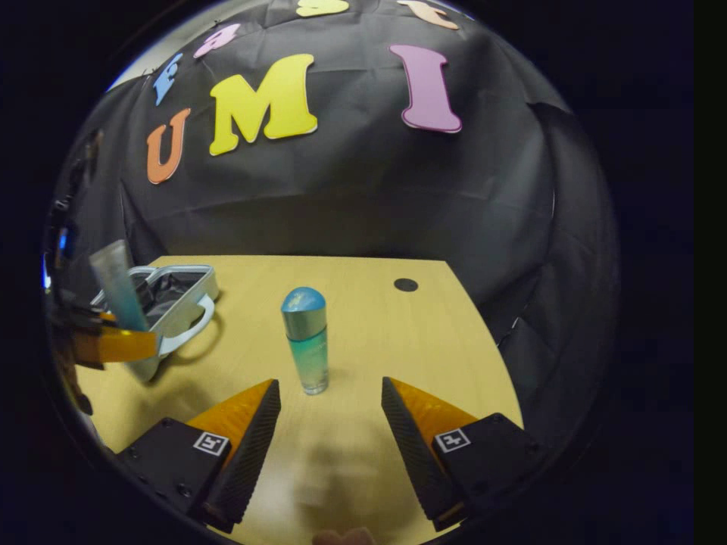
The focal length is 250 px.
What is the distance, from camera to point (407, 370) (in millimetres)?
337

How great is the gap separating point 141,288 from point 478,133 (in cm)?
97.4

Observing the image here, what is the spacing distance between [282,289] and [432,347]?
1.163ft

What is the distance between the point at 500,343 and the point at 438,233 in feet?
1.97

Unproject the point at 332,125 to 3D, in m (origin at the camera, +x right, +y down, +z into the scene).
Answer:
(-0.060, -0.430, 0.532)

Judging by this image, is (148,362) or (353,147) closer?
(148,362)

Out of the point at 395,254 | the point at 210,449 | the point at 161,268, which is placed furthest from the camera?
the point at 395,254

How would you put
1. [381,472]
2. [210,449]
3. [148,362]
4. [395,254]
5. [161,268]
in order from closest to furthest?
[210,449]
[381,472]
[148,362]
[161,268]
[395,254]

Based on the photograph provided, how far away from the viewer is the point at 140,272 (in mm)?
510

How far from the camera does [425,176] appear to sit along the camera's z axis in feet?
1.96

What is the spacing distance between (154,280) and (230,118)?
56.7 centimetres

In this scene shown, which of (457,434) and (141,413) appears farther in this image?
(141,413)

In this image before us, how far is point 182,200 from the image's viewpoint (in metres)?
0.65

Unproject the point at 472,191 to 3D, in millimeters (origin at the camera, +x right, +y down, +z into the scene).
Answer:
(302, -255, 606)

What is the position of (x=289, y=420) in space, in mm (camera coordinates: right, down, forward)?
(-87, 211, 252)

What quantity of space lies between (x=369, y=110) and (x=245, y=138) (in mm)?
344

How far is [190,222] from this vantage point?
69.2 cm

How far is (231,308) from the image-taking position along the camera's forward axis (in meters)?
0.47

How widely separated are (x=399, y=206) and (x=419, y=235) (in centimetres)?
10.8

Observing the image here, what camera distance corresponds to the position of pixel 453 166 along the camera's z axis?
577mm

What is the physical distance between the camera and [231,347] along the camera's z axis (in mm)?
369

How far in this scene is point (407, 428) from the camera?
8.9 centimetres

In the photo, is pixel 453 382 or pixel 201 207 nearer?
pixel 453 382
